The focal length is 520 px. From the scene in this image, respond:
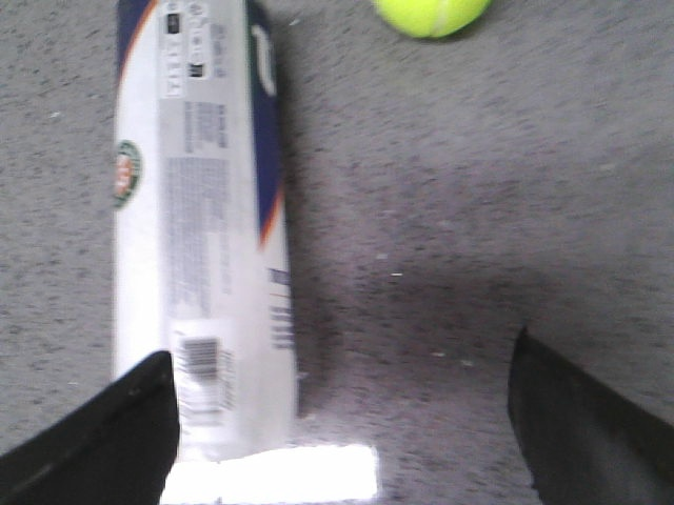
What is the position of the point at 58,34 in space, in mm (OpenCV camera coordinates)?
(-168, -126, 319)

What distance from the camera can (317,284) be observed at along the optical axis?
0.269 metres

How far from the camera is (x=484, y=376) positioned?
0.823 ft

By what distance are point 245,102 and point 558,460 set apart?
0.186m

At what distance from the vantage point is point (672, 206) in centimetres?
26.0

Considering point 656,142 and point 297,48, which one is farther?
point 297,48

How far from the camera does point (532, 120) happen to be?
0.909ft

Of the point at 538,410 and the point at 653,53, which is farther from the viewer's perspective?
the point at 653,53

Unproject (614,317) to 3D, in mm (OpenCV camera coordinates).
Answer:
(135, 37, 251)

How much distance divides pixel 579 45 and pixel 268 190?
0.191 m

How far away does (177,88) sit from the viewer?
0.719 ft

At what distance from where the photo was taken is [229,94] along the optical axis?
0.225 meters

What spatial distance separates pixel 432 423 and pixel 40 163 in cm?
25.7

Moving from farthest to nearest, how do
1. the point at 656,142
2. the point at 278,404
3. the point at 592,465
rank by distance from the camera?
the point at 656,142
the point at 278,404
the point at 592,465

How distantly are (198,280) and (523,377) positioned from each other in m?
0.134

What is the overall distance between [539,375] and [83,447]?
0.079 meters

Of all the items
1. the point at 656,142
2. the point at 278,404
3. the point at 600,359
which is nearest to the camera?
the point at 278,404

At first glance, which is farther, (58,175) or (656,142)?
(58,175)

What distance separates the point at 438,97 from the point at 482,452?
18.3 cm

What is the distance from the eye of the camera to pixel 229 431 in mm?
196

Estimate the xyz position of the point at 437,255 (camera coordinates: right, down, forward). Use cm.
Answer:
(5.3, 0.8, 26.6)

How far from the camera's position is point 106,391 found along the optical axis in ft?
0.308

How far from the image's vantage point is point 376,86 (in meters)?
0.290
